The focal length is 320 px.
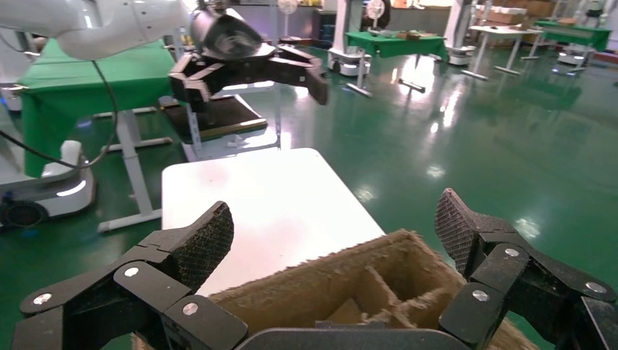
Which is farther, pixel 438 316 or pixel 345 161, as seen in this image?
pixel 345 161

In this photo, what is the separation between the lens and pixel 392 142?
2.901 metres

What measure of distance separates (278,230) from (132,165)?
1098 mm

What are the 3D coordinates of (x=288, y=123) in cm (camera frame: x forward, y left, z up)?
(321.5, 23.3, 55.6)

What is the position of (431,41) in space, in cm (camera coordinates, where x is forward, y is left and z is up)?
(377.6, -143.9, 164.2)

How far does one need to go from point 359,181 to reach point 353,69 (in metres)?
2.692

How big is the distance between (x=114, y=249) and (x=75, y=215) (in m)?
0.439

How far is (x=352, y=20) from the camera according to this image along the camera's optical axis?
4743 millimetres

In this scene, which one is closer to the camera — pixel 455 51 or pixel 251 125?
pixel 251 125

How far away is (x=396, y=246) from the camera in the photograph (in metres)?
0.480

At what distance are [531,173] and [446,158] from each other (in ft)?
2.123

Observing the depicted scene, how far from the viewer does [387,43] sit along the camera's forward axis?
11.741ft

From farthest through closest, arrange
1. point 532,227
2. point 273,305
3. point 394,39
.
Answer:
point 394,39 > point 532,227 > point 273,305

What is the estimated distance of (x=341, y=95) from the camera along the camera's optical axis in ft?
12.984

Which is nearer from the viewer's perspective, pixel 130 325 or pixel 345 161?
pixel 130 325

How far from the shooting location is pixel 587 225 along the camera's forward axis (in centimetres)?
199.1

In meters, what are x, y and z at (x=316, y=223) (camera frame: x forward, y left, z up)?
(0.920, -0.015, -0.129)

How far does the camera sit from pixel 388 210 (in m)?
2.079

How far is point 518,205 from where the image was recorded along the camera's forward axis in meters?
2.162

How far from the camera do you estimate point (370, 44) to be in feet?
11.940

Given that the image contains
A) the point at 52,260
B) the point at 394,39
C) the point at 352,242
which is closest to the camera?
the point at 352,242

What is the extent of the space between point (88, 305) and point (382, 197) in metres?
2.179

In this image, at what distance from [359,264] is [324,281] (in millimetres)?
57
